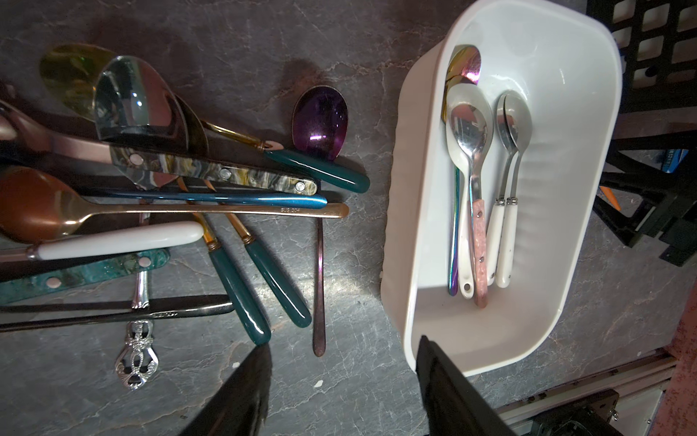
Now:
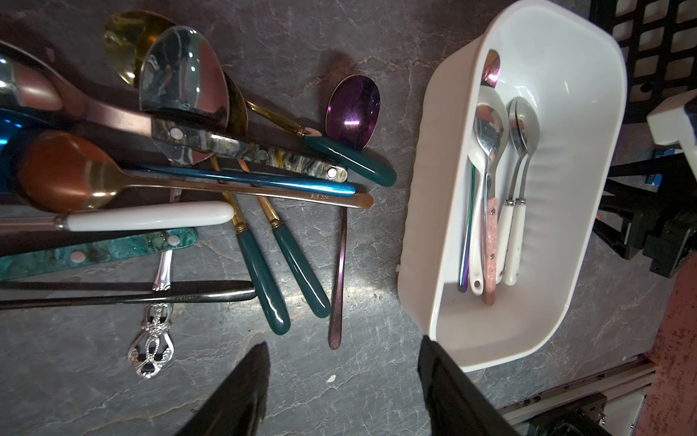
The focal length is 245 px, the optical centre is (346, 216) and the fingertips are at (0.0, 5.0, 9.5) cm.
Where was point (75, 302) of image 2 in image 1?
[58, 323]
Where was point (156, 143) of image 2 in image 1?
[119, 170]
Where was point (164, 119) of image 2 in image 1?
[122, 146]
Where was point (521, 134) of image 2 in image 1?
[510, 131]
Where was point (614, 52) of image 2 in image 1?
[603, 38]
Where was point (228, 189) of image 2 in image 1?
[195, 208]
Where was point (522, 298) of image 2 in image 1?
[515, 300]
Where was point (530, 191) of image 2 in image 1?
[522, 190]
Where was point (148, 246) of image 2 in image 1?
[120, 268]
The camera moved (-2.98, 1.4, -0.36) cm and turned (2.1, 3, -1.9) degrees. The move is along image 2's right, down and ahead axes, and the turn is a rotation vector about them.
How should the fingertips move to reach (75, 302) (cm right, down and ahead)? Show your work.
Same point in image 1: (58, 323)
Lens distortion: small
Without the rotation = (58, 323) rotated by (-2.1, -3, 1.9) degrees = (16, 331)
Disparity in x = 16 - 75 = -59 px
Pixels from centre = 16 - 346 = -330 px
Depth = (focal length × move right - pixels from centre × move ahead) / disparity = (245 × (-2.98) - (-330) × (-0.36)) / (-59) = (-730.1 - 118.8) / (-59) = -848.9 / (-59) = 14.4 cm
Right of the camera ≈ -16.0 cm
Down from the camera ≈ 4.8 cm
Offset = (right, down, depth) - fingertips = (-16.0, 4.8, 14.4) - (0.0, 5.0, 9.5) = (-16.0, -0.2, 4.9) cm
Between the fingers? no
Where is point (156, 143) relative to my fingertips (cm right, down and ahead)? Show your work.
Same point in image 1: (119, 170)
Lens distortion: small
Without the rotation = (119, 170) rotated by (-2.1, -3, 1.9) degrees = (97, 169)
Disparity in x = 97 - 156 = -59 px
Pixels from centre = 97 - 346 = -249 px
Depth = (focal length × move right - pixels from centre × move ahead) / disparity = (245 × (-2.98) - (-249) × (-0.36)) / (-59) = (-730.1 - 89.64) / (-59) = -819.74 / (-59) = 13.9 cm
Right of the camera ≈ -10.8 cm
Down from the camera ≈ -3.9 cm
Offset = (right, down, depth) - fingertips = (-10.8, -3.9, 13.9) - (0.0, 5.0, 9.5) = (-10.8, -8.9, 4.4) cm
Between the fingers? no
